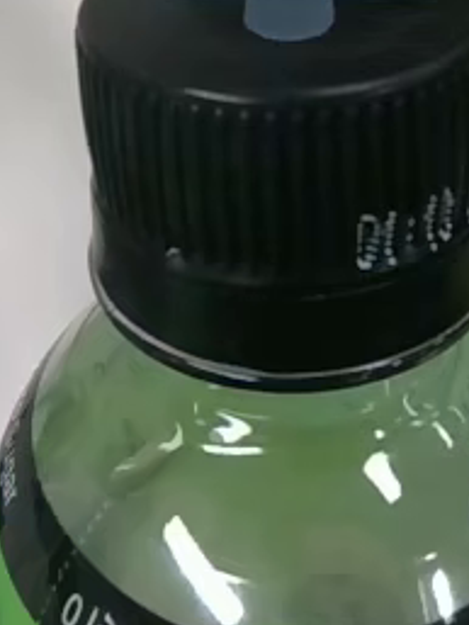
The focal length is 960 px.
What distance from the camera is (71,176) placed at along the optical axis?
0.582 m

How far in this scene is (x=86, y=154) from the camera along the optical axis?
0.583 meters

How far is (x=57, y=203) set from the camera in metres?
0.580

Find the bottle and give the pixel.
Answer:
(297, 438)

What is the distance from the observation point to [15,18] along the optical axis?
618 mm
